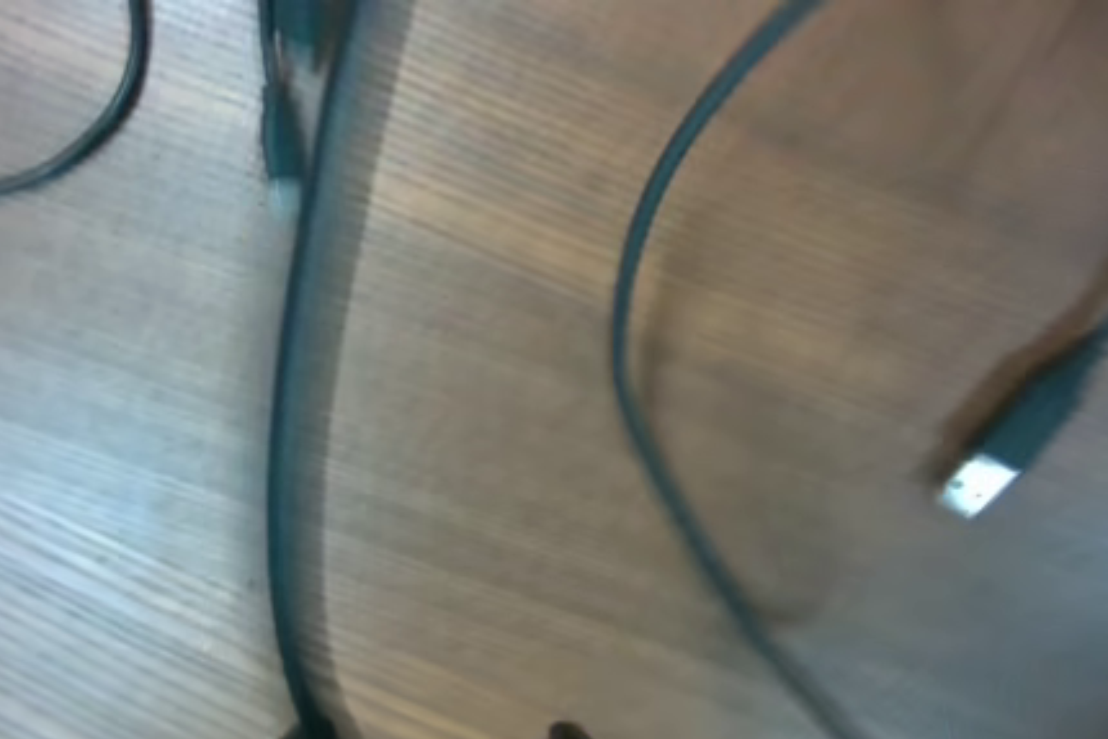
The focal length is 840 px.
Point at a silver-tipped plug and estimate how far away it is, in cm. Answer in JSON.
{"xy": [977, 482], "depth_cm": 21.1}
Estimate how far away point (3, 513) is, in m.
0.259
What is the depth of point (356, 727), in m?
0.267
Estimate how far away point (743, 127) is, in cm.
19.2
